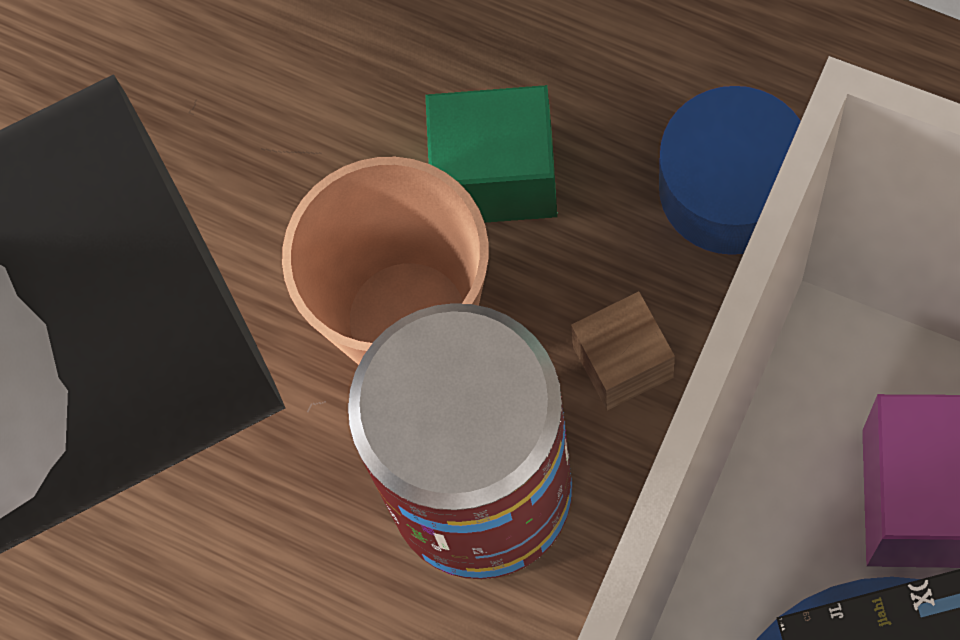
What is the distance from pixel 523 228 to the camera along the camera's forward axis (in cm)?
76.7

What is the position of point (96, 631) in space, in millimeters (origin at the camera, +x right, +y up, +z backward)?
(-138, -112, -731)

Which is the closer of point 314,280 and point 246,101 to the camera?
point 314,280

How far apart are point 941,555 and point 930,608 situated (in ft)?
0.295

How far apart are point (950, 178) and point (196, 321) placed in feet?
0.843

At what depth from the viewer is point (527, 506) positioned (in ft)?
2.114

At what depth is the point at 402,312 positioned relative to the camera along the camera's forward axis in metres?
0.756

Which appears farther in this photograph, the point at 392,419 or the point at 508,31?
the point at 508,31

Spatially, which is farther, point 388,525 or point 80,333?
point 388,525

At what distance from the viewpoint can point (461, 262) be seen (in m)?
0.733

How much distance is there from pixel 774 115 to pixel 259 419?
0.296 meters

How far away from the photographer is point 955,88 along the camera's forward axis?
2.534 feet

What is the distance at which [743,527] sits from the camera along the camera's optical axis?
0.723 metres

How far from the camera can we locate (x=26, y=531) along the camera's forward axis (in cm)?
49.4

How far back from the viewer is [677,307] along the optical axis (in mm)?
753

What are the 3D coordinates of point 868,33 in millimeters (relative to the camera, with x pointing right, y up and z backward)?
(150, 111, -782)

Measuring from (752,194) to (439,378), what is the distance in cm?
16.7
